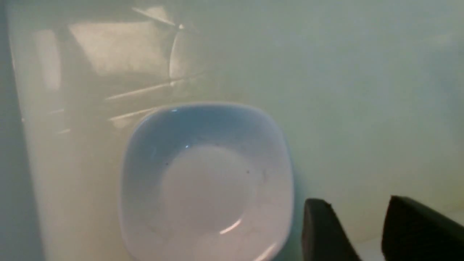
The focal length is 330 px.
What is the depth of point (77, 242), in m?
0.25
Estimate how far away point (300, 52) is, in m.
0.28
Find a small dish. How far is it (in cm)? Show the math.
Pixel: (207, 193)
Edges: (120, 181), (293, 181)
Size in pixels = 293 - 120 = 173 px
Physical size ≈ 12.7 cm
Distance = focal length · physical size / size in pixels = 330 · 12.7 / 173 = 24.2 cm
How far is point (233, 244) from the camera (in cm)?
23.7
